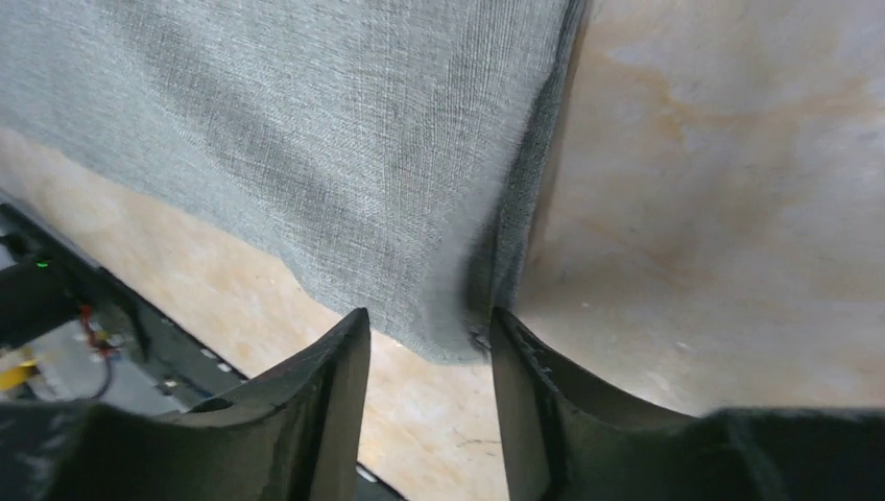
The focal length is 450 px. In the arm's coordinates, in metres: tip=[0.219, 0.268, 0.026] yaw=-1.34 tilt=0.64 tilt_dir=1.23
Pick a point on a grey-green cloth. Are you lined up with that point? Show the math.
Grey-green cloth: pixel (333, 122)
Going straight down, the gripper lands at: (448, 299)
Offset right in the image ≈ -0.046 m
Offset up in the image ≈ 0.054 m
Image right, in the arm's axes = (cos(yaw), sin(yaw)) = (cos(-1.34), sin(-1.34)) = (0.229, -0.973)
Image up, in the arm's axes = (-sin(yaw), cos(yaw)) = (0.973, 0.229)
Move = offset right * image right + offset up * image up = -0.046 * (0.229, -0.973) + 0.054 * (0.973, 0.229) = (0.042, 0.057) m
New position = tip + move = (0.219, 0.268) + (0.042, 0.057) = (0.261, 0.325) m
Length of the move = sqrt(0.042^2 + 0.057^2) = 0.071 m
Lined up (within 0.02 m)? 0.071 >= 0.02, so no
